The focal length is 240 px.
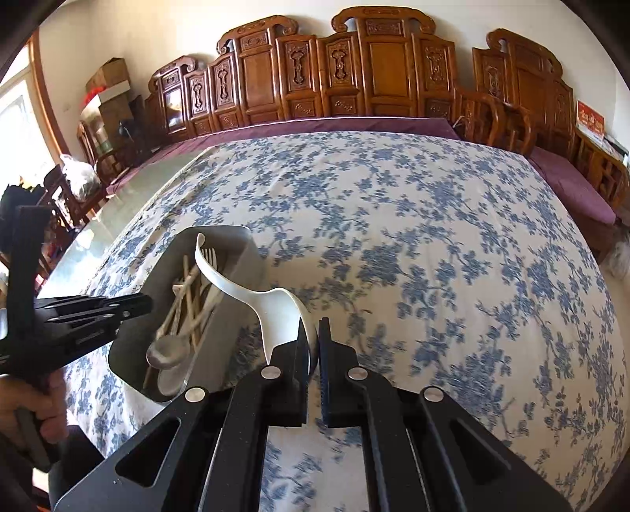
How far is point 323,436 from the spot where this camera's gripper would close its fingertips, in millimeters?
110

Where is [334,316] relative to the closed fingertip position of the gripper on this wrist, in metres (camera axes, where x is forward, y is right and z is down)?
(0.110, 0.019, 0.014)

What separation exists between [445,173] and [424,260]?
0.243m

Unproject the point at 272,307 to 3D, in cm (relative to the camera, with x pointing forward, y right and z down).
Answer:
(14.5, -2.5, 2.5)

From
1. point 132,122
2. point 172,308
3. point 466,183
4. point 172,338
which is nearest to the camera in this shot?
point 172,338

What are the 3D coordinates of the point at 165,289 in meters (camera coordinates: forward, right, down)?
(0.267, -0.188, 0.029)

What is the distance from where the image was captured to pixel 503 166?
401 millimetres

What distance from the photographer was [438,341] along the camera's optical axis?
0.664 ft

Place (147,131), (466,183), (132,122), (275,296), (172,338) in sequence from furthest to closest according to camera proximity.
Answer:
1. (147,131)
2. (132,122)
3. (466,183)
4. (172,338)
5. (275,296)

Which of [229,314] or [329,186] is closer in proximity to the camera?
[229,314]

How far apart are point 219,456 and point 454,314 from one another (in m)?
0.242

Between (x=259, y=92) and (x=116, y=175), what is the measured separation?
45.05 inches

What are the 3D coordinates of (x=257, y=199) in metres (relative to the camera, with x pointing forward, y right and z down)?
(0.395, -0.095, -0.113)

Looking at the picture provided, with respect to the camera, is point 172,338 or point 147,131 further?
point 147,131

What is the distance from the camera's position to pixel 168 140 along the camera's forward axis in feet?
4.622

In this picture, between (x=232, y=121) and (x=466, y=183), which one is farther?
(x=232, y=121)

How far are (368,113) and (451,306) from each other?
115.2 centimetres

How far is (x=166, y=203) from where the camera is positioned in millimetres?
483

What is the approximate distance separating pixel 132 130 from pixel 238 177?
5.214 feet

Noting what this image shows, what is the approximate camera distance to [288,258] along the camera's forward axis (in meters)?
0.300

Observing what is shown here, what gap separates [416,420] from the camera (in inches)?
2.43

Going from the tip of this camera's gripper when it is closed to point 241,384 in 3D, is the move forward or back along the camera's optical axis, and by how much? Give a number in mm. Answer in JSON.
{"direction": "back", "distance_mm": 60}

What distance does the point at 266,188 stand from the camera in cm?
42.7

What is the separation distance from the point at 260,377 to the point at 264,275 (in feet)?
0.721

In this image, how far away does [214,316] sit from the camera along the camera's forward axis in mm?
193

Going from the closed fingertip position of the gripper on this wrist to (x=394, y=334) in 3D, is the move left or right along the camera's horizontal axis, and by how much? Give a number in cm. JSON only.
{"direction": "right", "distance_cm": 7.6}

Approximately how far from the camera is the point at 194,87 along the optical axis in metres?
1.134
